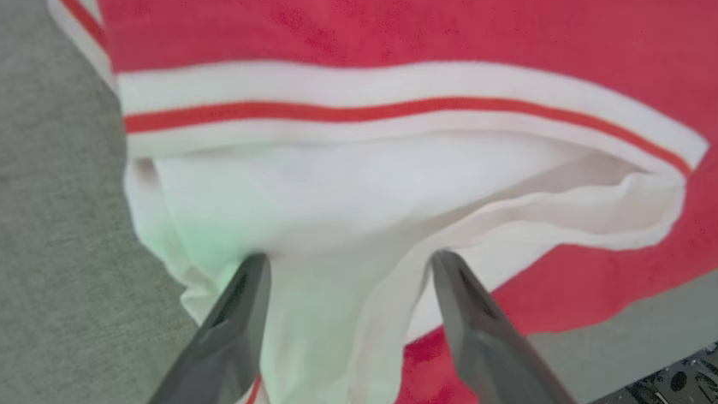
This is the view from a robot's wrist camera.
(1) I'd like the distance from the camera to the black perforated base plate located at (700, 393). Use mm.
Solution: 440 millimetres
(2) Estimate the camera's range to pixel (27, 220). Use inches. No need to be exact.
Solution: 5 inches
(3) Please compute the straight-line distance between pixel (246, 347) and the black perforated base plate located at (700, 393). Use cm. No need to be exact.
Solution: 55 centimetres
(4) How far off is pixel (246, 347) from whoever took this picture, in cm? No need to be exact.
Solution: 8 centimetres
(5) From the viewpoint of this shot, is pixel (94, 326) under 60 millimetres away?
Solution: no
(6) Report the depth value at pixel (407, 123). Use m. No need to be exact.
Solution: 0.11 metres
